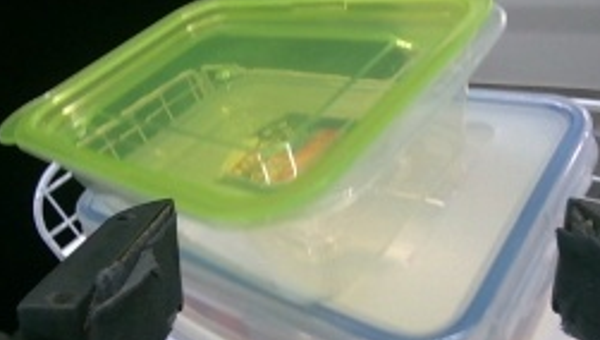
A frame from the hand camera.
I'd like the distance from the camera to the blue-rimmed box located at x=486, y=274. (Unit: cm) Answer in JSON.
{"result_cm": 14.0}
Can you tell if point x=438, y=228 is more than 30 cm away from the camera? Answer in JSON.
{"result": false}
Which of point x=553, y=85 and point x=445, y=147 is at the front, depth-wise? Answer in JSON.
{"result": "point x=445, y=147"}
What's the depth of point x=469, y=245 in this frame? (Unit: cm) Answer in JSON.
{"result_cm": 15.1}
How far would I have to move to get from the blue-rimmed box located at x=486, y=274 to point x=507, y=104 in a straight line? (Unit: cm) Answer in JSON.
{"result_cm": 8.5}
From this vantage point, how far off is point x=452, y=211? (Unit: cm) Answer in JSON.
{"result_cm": 16.5}
